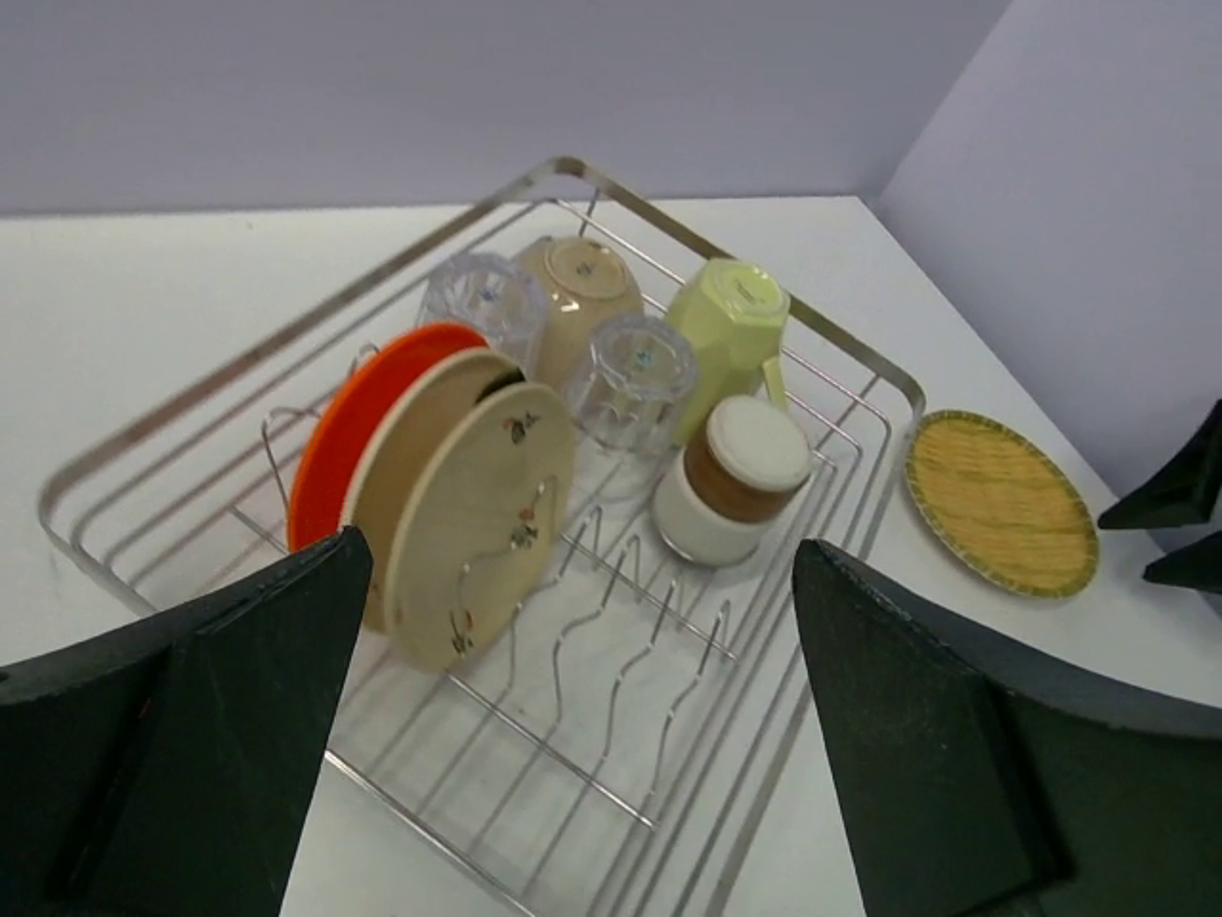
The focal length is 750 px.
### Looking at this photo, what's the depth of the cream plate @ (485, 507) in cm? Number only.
38.8

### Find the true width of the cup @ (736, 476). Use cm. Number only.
6.4

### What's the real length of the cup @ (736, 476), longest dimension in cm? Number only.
10.7

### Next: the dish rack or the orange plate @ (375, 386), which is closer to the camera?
orange plate

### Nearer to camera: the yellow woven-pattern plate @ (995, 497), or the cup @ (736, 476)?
cup

